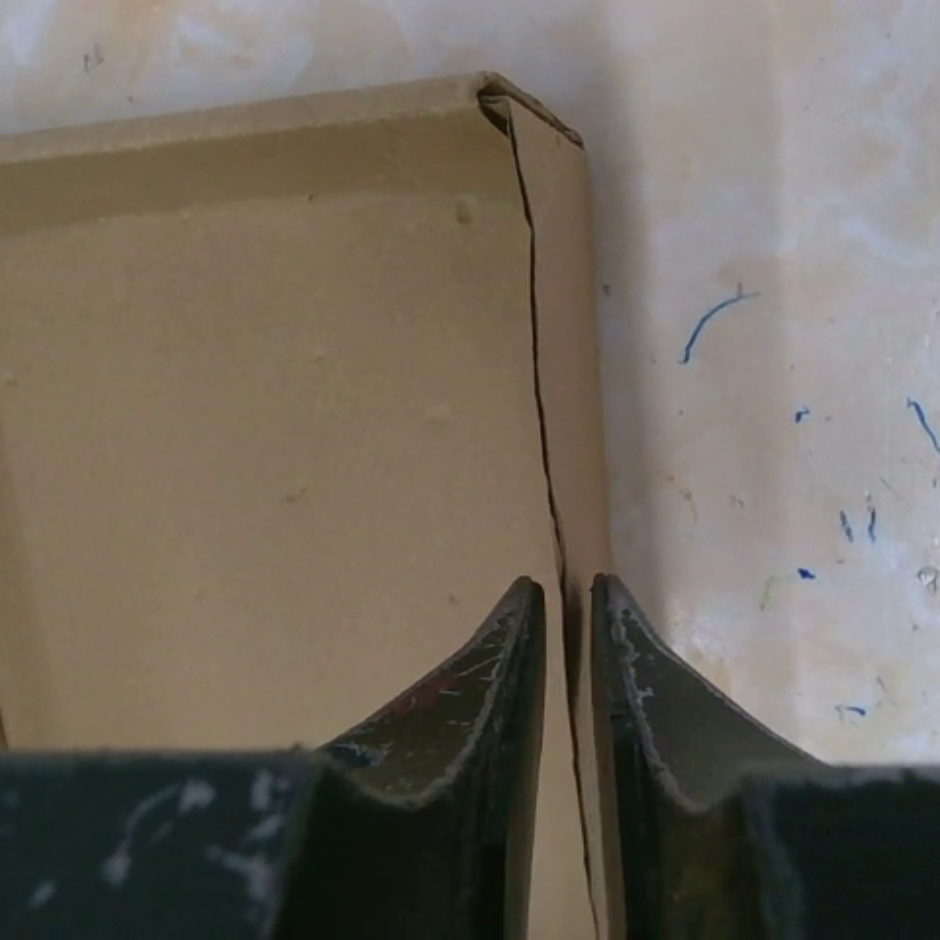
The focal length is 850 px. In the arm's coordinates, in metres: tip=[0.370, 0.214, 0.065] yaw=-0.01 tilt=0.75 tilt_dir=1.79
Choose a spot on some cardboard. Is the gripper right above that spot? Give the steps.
Cardboard: at (143, 529)
Spot straight below the gripper: (608, 544)
Gap right in the picture ≈ -0.122 m
Gap up in the picture ≈ -0.004 m
Picture right, in the arm's axes = (cos(yaw), sin(yaw)) = (cos(-0.01), sin(-0.01)) = (1.000, -0.010)
Picture up, in the arm's axes = (-sin(yaw), cos(yaw)) = (0.010, 1.000)
Move = gap right · picture right + gap up · picture up = -0.122 · (1.000, -0.010) + (-0.004) · (0.010, 1.000) = (-0.122, -0.003) m
Goal = tip + move = (0.370, 0.214) + (-0.122, -0.003) = (0.248, 0.211) m
Distance to move = √((-0.122)² + (-0.003)²) = 0.122 m
Lined up (within 0.02 m)? 0.122 ≥ 0.02, so no
